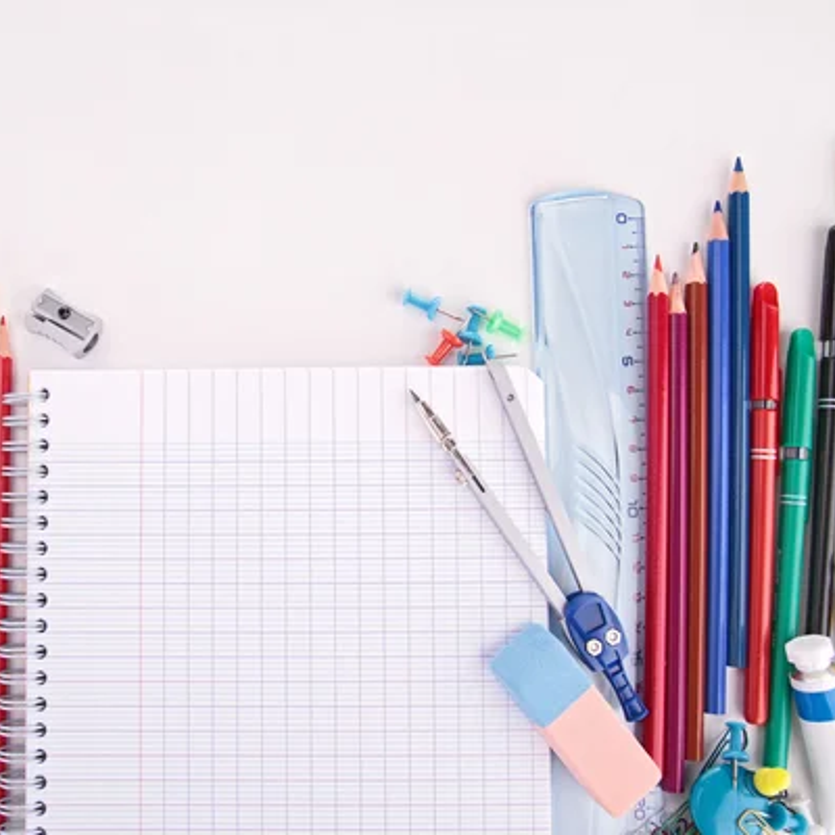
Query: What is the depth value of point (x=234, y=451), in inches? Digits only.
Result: 17.8
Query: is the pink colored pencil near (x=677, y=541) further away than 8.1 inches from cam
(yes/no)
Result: Yes.
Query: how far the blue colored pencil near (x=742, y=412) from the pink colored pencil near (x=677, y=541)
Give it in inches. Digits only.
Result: 2.0
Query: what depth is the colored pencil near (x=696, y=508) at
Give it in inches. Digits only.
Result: 17.3
